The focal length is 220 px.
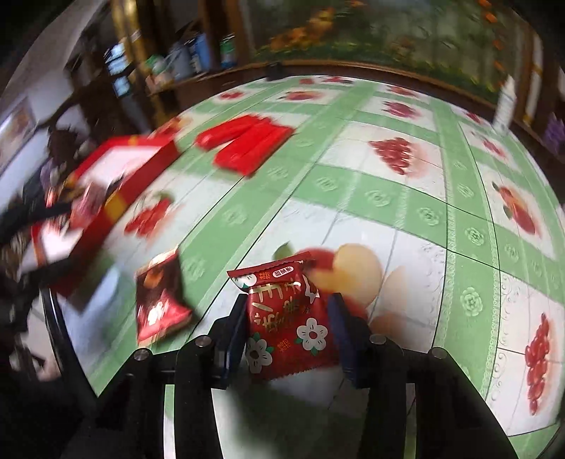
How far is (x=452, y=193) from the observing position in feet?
0.57

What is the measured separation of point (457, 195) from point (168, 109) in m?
2.25

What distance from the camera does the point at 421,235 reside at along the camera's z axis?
5.83 inches

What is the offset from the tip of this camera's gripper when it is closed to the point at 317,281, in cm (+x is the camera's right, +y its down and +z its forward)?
(1.7, -1.2, 0.7)

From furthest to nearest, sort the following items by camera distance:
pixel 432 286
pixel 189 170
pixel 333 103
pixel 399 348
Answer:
1. pixel 333 103
2. pixel 189 170
3. pixel 432 286
4. pixel 399 348

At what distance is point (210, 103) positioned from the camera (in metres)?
0.42

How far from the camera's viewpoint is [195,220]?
183 millimetres

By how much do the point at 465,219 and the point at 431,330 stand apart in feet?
0.39

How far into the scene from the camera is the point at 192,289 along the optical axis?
0.14m

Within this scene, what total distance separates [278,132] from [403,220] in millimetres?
178

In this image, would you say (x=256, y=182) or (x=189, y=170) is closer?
(x=256, y=182)

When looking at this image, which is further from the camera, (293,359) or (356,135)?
(356,135)

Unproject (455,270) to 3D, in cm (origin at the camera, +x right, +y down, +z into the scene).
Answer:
(12.5, 2.0, 12.6)

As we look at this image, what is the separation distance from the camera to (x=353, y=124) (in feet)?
0.88

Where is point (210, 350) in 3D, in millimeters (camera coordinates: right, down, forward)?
(-29, 40, 71)

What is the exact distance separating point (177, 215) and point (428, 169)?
10.68 inches

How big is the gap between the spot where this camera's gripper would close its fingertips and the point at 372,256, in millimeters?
65

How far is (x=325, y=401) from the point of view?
0.09 meters

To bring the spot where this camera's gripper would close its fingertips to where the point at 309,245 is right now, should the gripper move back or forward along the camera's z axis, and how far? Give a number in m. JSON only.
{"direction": "forward", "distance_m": 0.024}

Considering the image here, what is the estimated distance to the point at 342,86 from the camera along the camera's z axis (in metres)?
0.42

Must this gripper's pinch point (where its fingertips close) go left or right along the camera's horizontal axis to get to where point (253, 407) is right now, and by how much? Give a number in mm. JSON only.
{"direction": "left", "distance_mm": 20}

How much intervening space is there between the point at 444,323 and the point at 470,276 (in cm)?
4.8

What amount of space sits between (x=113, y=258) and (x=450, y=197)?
34.7 cm

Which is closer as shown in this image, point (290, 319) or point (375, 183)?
point (290, 319)

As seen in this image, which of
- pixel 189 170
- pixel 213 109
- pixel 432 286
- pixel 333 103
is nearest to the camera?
pixel 432 286

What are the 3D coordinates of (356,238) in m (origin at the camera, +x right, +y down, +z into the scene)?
(0.049, -0.003, 0.153)

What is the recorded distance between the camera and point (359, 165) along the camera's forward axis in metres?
0.21
